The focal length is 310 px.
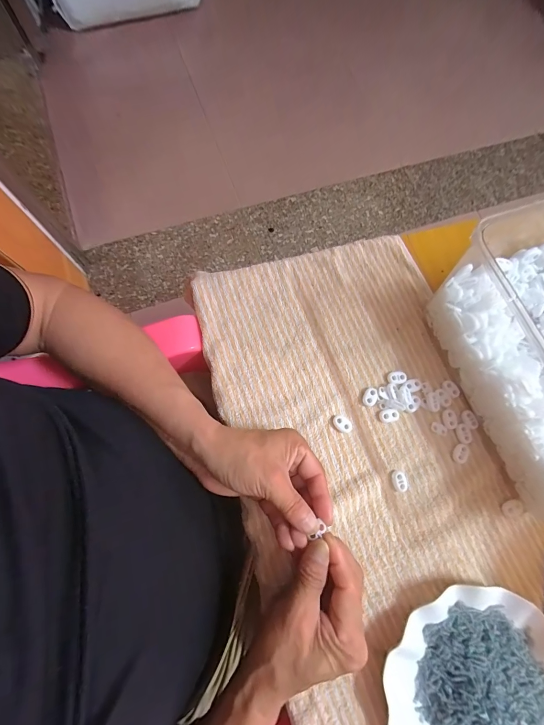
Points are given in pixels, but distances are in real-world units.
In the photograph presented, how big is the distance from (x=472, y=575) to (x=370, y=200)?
1.10 meters

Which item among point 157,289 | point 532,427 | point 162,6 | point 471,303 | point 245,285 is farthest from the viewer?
point 162,6

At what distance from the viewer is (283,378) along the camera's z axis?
14.25 inches

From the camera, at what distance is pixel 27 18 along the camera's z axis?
904 millimetres

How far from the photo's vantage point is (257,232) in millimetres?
994

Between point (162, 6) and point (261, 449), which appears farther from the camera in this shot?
point (162, 6)

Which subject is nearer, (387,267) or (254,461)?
(254,461)

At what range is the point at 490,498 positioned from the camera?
0.34 m

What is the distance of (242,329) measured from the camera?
14.75 inches

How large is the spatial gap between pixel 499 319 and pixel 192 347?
337 millimetres

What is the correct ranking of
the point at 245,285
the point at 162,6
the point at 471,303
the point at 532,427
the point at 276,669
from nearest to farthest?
the point at 276,669, the point at 532,427, the point at 471,303, the point at 245,285, the point at 162,6

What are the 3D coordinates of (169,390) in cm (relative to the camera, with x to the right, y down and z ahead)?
(-9.6, 2.6, 29.1)

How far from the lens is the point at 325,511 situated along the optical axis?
0.901ft

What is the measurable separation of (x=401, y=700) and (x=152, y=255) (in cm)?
103.1

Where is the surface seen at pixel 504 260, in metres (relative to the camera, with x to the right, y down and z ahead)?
(0.246, -0.109, 0.328)

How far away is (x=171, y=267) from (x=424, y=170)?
0.96 meters

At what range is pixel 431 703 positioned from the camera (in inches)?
11.07

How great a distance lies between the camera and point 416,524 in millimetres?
328

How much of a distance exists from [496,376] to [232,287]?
11.89 inches

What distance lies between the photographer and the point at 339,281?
399 millimetres

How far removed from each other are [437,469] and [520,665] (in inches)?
6.98

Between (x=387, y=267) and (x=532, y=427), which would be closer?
(x=532, y=427)

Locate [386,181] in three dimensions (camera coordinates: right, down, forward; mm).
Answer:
(402, -634, 1085)
